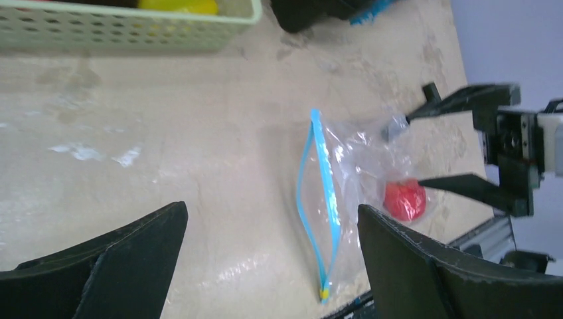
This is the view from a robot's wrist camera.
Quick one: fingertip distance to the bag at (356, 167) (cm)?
About 33.5 cm.
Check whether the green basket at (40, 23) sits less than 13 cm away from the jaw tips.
No.
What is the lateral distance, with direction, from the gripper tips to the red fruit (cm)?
19.3 cm right.
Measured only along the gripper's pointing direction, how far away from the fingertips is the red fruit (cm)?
About 17.8 cm.
